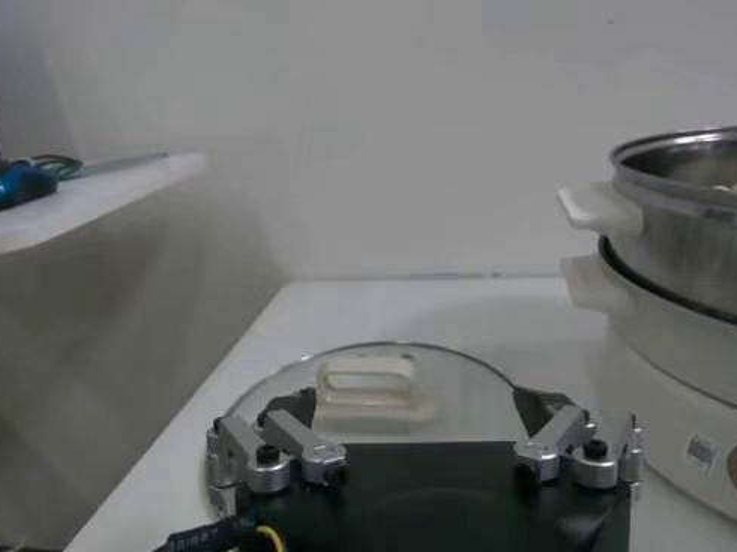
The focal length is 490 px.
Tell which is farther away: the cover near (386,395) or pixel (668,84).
Pixel (668,84)
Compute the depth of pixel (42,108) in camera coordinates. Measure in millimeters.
~747 millimeters
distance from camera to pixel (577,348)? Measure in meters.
~0.515 meters
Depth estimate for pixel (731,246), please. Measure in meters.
~0.253 meters
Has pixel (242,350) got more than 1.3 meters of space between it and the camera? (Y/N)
N
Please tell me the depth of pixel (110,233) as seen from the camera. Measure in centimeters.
~80.4 centimeters
